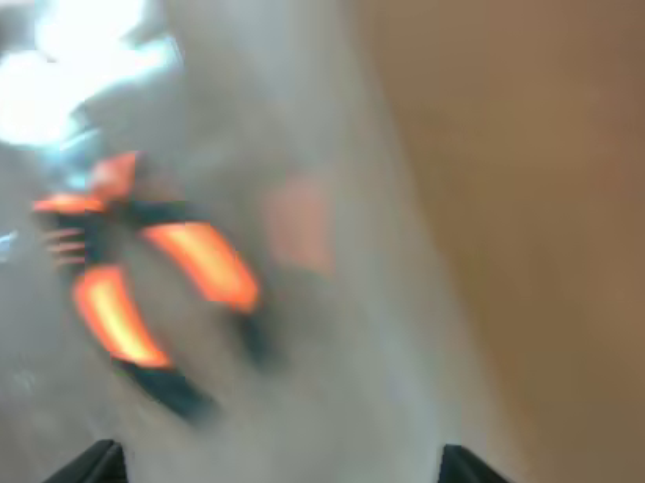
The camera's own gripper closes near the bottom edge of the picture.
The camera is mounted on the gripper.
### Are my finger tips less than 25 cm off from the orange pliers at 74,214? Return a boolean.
true

